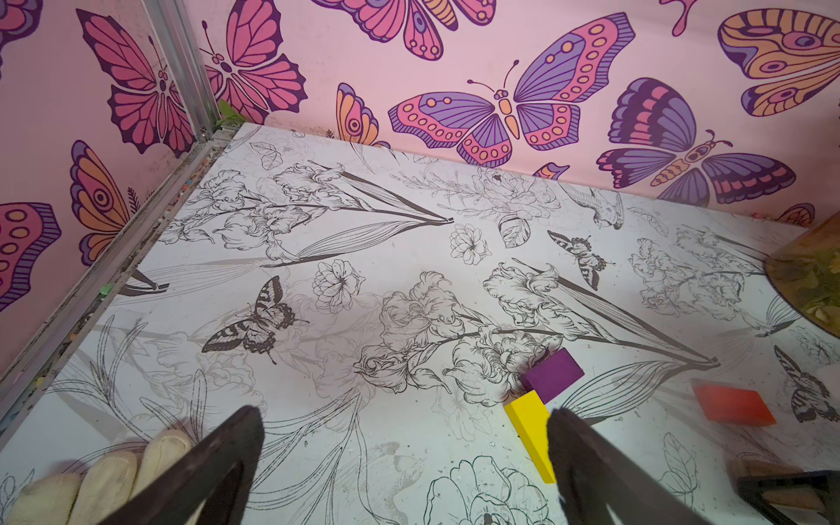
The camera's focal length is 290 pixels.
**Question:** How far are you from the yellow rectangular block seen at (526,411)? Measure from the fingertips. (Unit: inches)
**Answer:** 8.4 inches

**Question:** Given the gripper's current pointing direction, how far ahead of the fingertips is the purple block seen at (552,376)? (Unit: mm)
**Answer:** 144 millimetres

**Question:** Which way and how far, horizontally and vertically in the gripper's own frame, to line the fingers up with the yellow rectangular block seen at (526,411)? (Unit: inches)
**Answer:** 4.2 inches to the right and 5.7 inches down

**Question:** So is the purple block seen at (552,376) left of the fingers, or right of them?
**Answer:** Right

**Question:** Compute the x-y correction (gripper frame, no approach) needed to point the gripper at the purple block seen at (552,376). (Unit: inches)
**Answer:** 5.6 inches to the right and 5.4 inches down

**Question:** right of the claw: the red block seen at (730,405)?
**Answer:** Yes

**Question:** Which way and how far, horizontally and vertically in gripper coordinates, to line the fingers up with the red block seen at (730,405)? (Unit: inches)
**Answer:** 12.9 inches to the right and 6.7 inches down

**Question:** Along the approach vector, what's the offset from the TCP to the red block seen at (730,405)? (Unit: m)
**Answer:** 0.139 metres

